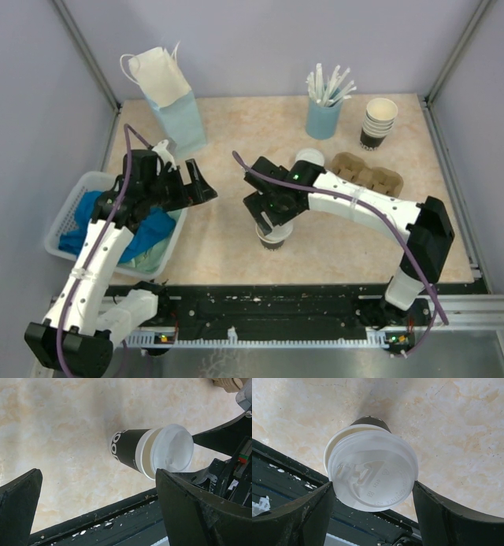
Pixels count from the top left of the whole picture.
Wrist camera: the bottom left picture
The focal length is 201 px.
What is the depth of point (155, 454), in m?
0.289
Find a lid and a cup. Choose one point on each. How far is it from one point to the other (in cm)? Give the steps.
Lid: at (174, 449), depth ≈ 30.0 cm
Cup: at (127, 449), depth ≈ 33.6 cm
Difference across the image ≈ 6.5 cm
Depth difference = 33.6 - 30.0 = 3.6 cm
Straight-line distance = sqrt(difference across the image^2 + depth difference^2) = sqrt(6.5^2 + 3.6^2) = 7.4 cm
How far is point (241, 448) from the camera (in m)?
0.187
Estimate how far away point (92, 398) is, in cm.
36.6
